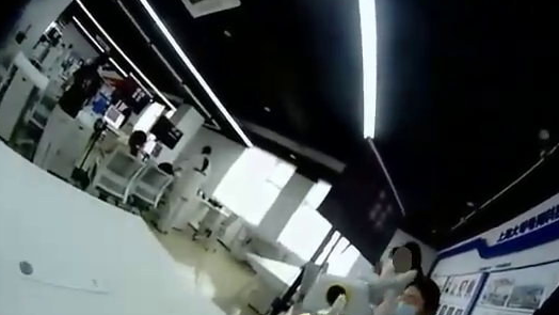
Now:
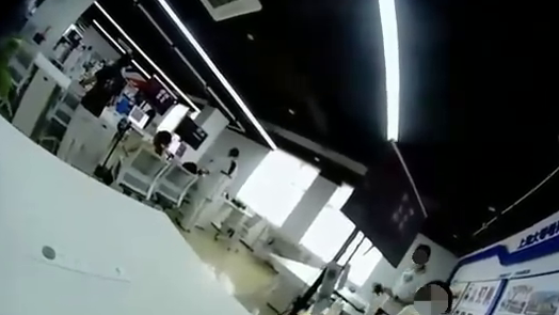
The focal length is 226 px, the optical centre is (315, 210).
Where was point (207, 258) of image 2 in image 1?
[185, 260]
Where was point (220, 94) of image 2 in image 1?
[196, 92]
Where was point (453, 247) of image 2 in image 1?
[432, 241]
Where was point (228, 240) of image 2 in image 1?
[206, 241]
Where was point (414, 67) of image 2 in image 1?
[392, 64]
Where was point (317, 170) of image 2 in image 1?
[293, 167]
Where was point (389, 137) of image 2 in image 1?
[366, 135]
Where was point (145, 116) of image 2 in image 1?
[121, 116]
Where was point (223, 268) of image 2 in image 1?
[202, 269]
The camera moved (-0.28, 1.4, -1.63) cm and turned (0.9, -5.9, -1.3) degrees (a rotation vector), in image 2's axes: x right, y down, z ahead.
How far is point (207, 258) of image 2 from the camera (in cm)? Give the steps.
In image 1: (185, 260)
Lens distortion: too large to triangulate
Estimated depth: about 299.0 cm
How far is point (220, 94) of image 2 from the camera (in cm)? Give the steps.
In image 1: (196, 92)
Lens distortion: too large to triangulate
Estimated depth: about 500.3 cm
